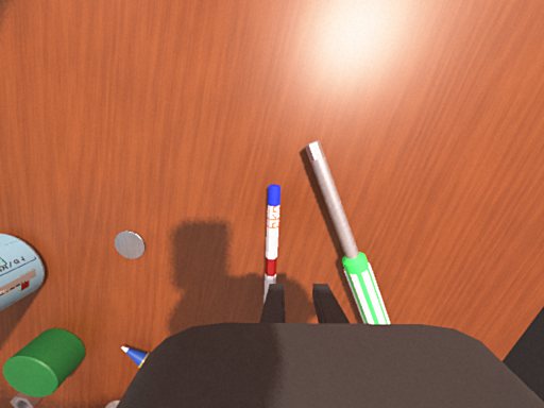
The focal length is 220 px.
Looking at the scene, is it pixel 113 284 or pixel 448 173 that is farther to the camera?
pixel 113 284

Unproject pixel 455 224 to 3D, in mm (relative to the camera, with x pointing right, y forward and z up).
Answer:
(127, 151, -14)

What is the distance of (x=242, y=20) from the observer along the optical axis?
0.123 meters

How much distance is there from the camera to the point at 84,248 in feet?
0.551

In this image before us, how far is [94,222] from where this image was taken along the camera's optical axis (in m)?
0.162

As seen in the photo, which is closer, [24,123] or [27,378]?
[24,123]

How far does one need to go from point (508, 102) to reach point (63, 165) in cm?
28.8

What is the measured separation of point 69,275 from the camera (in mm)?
176

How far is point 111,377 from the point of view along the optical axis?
0.206 meters

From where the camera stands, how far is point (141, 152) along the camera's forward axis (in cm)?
14.6

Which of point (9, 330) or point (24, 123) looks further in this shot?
point (9, 330)

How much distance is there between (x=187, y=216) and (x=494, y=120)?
0.207 metres

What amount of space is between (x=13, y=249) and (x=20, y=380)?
0.361ft

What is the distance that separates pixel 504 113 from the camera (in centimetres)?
13.0

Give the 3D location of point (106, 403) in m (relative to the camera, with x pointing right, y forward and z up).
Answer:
(-0.164, 0.216, -0.198)

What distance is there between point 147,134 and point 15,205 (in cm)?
11.9

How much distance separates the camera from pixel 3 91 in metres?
0.139
